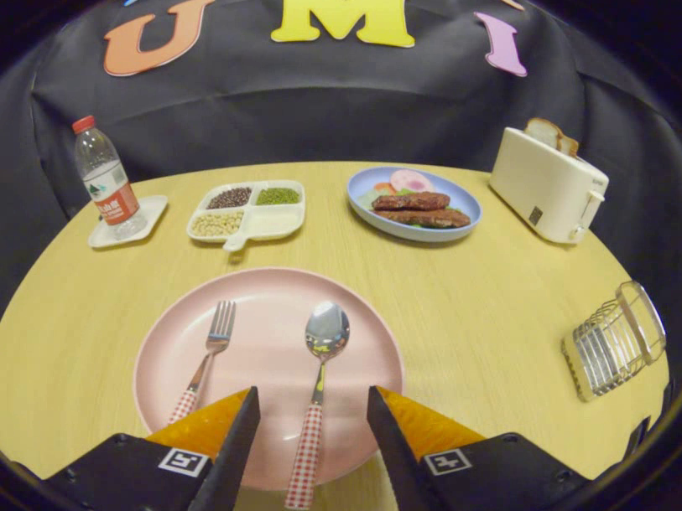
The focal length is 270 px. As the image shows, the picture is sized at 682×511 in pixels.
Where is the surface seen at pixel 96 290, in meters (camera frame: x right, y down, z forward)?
(-0.321, 0.044, 0.242)

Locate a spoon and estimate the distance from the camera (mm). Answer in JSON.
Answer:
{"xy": [317, 387], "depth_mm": 183}

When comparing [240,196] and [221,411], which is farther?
[240,196]

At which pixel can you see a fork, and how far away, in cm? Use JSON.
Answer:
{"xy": [209, 355], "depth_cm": 19.4}

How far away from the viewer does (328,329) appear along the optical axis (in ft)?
0.726

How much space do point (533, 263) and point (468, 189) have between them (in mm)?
235

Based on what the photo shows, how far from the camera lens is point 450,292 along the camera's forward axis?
0.278 meters

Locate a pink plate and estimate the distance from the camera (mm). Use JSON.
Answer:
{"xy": [275, 303], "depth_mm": 244}

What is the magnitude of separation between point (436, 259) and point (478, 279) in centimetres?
6.1

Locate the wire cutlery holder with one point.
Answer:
(613, 341)

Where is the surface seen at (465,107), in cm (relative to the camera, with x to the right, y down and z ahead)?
(34.7, -46.8, 56.7)

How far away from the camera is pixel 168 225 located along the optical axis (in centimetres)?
35.2

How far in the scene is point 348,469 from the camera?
119 millimetres

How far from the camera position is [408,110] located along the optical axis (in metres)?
0.573

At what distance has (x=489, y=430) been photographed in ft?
0.501

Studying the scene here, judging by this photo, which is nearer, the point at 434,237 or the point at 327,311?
the point at 327,311

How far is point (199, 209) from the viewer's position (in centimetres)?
35.0

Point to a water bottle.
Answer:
(106, 179)

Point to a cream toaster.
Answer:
(548, 184)

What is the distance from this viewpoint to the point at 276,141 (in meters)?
0.591

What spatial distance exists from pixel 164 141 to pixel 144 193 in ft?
0.670

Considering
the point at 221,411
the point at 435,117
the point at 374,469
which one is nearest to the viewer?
the point at 221,411

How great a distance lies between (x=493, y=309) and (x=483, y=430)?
0.152 meters
